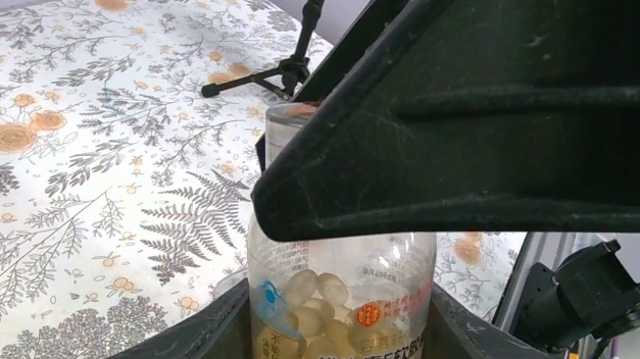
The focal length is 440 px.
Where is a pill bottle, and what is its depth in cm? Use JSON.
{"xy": [340, 290], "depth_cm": 10.0}
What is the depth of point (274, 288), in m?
0.105
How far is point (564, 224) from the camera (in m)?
0.081
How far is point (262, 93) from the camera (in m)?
0.619
